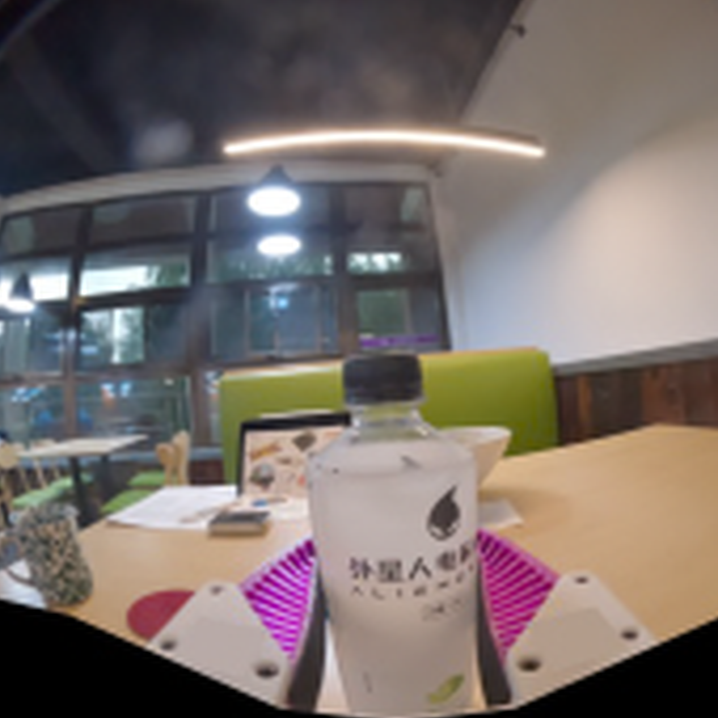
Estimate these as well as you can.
**What is the depth value of the spot at (576, 120)? Use a full sentence.**
The camera is separated from the spot at (576, 120) by 4 ft.

**What is the distance between the camera and the worktop at (686, 508)? Use a full sentence.**
The camera sees the worktop at (686, 508) at a depth of 1 ft.

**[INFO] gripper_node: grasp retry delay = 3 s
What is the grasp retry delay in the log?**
The grasp retry delay is 3 s.

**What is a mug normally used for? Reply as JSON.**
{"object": "mug", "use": "holding drinks"}

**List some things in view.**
Bottle, bowl, speckled mug, green bench, tables, chairs, lamps, windows

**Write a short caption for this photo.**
A gripper holds a drink at a wooden table in a casual dining space.

**Along the viewing direction, how far away is the spot at (416, 162)? Use a full sentence.**
Relative to the camera, the spot at (416, 162) sits at a depth of 10 ft.

